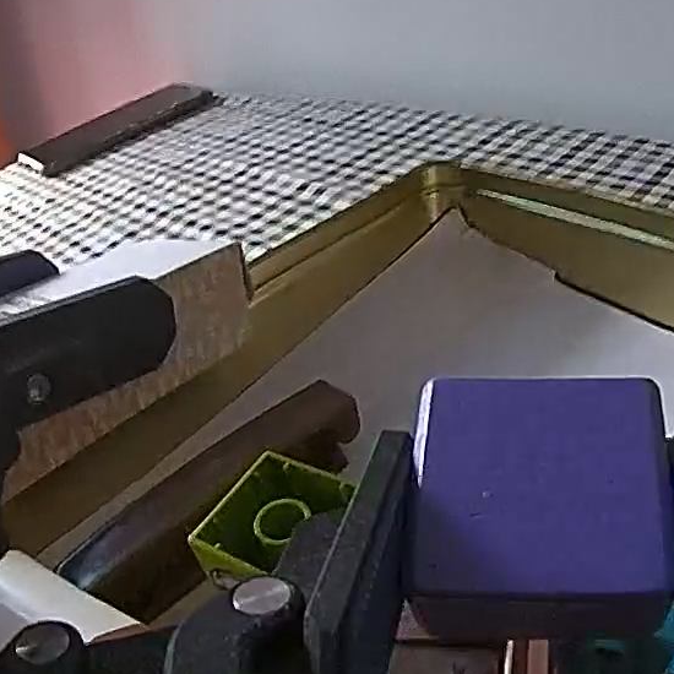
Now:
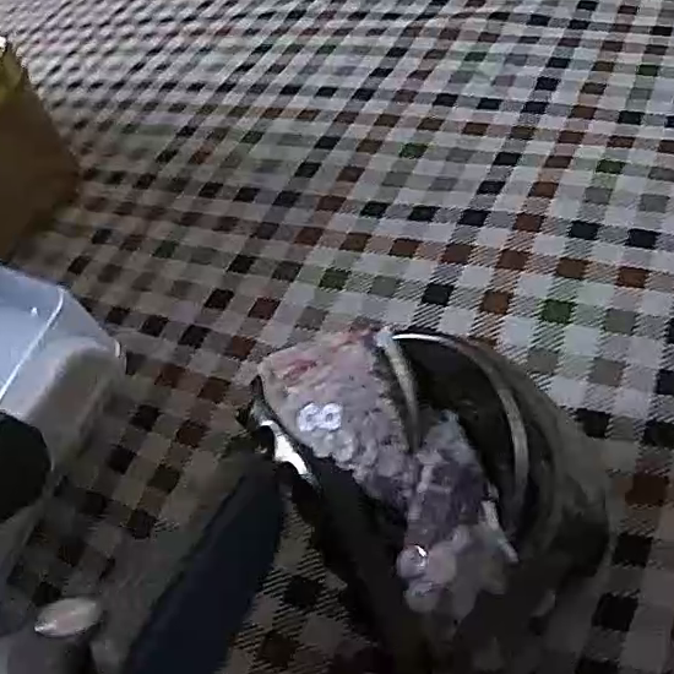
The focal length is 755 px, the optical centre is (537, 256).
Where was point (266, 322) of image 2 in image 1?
out of view
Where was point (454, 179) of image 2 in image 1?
out of view
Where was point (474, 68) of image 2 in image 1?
out of view
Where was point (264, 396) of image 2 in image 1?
out of view
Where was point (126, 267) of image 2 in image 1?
out of view
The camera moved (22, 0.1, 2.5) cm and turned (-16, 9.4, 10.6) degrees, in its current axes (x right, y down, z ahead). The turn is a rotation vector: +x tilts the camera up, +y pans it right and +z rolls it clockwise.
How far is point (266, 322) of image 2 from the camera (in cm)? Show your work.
In image 1: out of view, so can't triangulate
Estimated depth ≈ 16.6 cm
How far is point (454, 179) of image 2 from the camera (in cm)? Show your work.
In image 1: out of view, so can't triangulate
Estimated depth ≈ 19.3 cm
